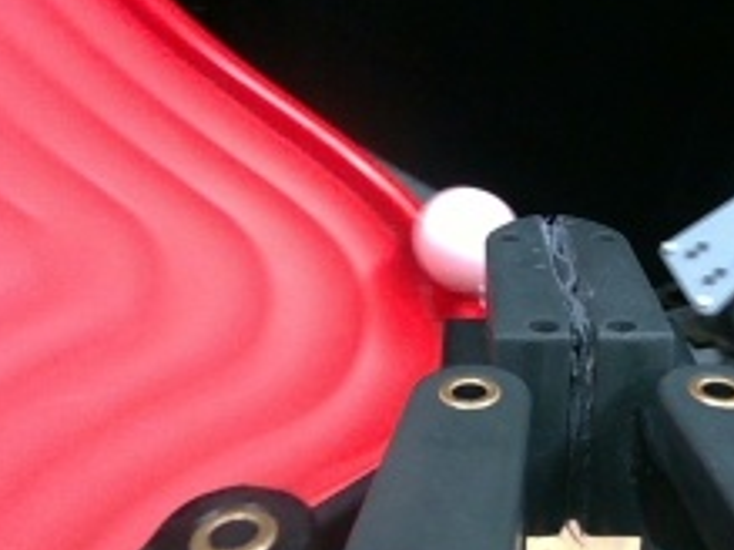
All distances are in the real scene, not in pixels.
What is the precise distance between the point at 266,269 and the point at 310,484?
6.3 centimetres

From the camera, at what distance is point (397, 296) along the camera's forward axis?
9.05 inches

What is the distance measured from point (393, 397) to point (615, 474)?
12.7 cm

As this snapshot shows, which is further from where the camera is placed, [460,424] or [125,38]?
[125,38]

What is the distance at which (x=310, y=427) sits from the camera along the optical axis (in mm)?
198

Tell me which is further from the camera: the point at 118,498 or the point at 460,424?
the point at 118,498

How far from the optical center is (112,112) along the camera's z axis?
0.717ft

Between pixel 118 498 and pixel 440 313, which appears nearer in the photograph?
pixel 118 498

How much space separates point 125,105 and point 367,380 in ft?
0.34

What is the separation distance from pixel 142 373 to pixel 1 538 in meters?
0.04

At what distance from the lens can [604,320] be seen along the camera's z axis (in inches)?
3.44

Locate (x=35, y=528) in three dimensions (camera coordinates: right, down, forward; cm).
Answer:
(-6.8, 5.3, 16.3)

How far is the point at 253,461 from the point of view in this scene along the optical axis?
18.9cm

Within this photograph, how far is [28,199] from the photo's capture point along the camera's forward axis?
0.20m

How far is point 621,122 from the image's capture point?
837 millimetres

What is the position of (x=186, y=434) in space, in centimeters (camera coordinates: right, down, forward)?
(-4.3, 3.9, 18.5)

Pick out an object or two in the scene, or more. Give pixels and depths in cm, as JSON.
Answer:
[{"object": "red wavy tray", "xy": [35, 313], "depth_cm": 18.5}, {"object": "pink ball", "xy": [464, 236], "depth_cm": 21.0}]

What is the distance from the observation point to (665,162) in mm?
851
